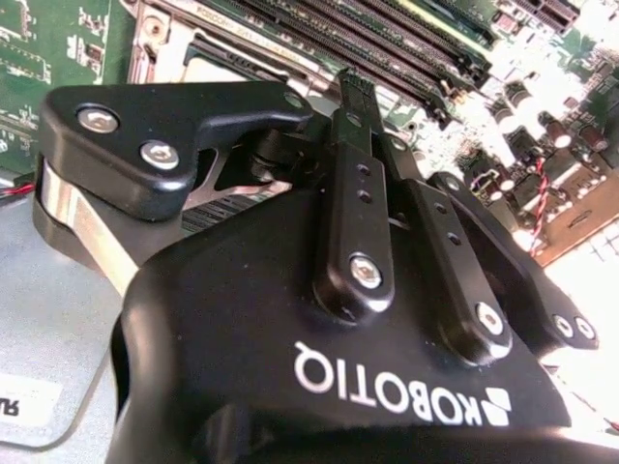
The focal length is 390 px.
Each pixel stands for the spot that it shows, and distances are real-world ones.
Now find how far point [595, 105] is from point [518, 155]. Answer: approx. 3.6 centimeters
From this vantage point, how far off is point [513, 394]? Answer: approx. 6.5 centimeters
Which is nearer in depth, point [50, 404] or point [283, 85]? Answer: point [283, 85]
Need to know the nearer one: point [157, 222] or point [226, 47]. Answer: point [157, 222]
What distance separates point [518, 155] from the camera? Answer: approx. 17.3 centimeters
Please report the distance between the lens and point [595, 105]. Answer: approx. 16.4 centimeters
